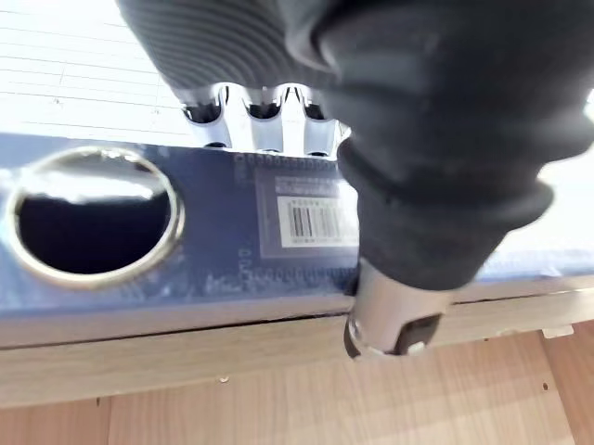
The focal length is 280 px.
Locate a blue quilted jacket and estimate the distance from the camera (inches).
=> Not in frame
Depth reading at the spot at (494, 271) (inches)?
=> 5.0 inches
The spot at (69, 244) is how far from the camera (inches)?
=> 3.1 inches
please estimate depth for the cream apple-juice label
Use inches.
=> Can't see any cream apple-juice label
